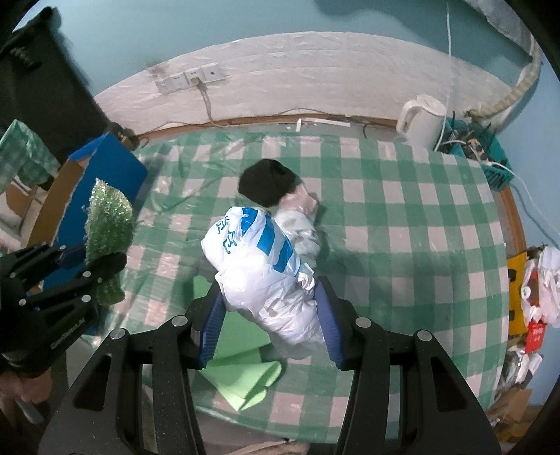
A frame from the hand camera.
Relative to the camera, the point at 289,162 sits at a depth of 303 millimetres.
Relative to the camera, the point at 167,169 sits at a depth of 324 millimetres.
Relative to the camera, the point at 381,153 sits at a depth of 277 millimetres.
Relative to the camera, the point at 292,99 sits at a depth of 775 millimetres.
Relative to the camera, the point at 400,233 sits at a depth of 240 millimetres.
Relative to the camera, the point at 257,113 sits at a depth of 867 millimetres.
